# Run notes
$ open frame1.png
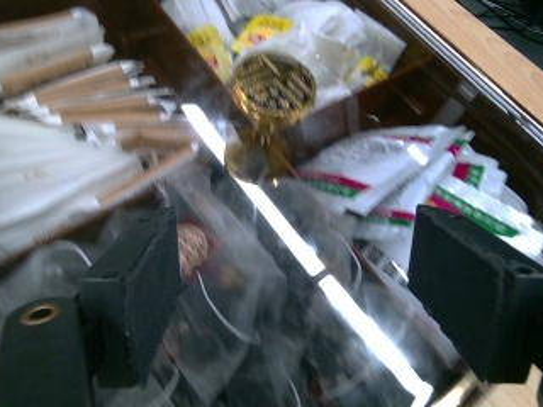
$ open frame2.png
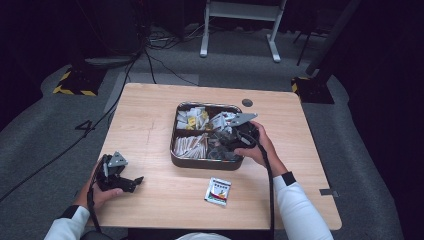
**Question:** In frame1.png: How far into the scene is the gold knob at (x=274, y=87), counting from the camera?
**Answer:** 138 mm

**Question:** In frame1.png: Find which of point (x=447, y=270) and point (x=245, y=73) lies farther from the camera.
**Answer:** point (x=245, y=73)

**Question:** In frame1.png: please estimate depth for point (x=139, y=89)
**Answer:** 184 mm

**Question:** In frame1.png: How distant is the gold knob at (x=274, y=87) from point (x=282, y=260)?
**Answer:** 65 mm

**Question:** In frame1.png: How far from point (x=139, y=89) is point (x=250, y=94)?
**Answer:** 78 mm

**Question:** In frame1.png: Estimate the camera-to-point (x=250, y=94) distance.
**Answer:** 134 mm

